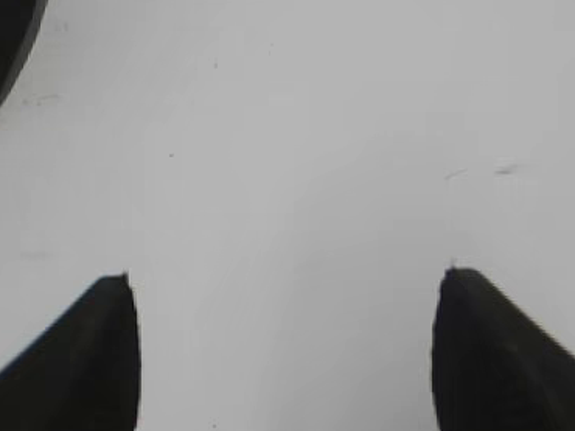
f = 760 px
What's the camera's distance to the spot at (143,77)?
Estimated at 43.0 cm.
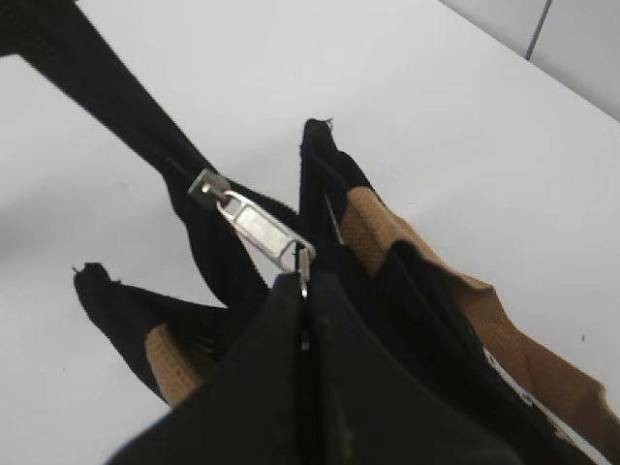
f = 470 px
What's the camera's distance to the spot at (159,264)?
Estimated at 36.7 cm.
